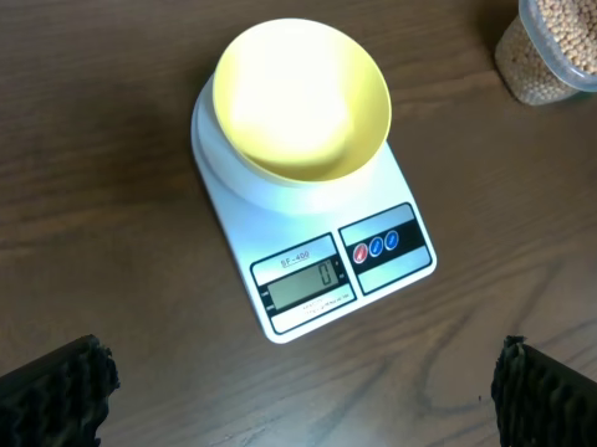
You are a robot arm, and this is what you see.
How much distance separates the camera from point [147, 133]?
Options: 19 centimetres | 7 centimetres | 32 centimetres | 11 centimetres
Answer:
32 centimetres
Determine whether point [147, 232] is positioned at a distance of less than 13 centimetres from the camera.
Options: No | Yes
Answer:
No
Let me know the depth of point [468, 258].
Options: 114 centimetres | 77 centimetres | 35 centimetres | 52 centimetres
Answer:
35 centimetres
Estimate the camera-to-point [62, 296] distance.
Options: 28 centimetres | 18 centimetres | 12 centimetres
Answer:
28 centimetres
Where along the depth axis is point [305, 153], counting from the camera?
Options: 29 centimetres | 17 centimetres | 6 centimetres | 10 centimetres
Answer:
29 centimetres
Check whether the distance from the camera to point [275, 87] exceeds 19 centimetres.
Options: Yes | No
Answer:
Yes
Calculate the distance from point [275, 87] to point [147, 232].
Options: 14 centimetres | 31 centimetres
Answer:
14 centimetres
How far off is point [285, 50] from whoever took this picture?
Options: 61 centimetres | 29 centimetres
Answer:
29 centimetres
